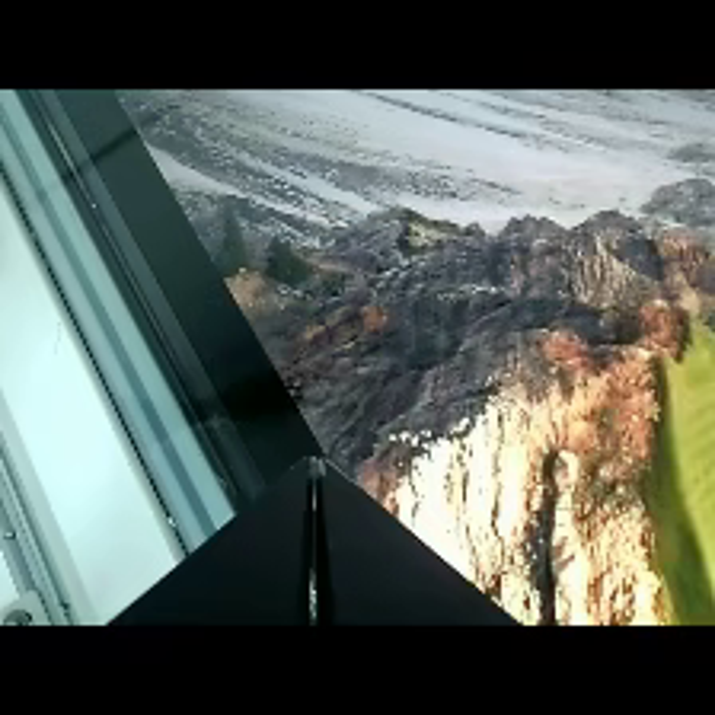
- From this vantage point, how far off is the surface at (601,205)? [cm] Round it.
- 44 cm
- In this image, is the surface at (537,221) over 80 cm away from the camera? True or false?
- False
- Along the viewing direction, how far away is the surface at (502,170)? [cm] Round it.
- 46 cm
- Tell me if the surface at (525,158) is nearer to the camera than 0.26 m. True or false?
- False
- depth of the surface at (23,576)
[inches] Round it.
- 19 in
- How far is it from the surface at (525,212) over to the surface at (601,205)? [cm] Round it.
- 4 cm
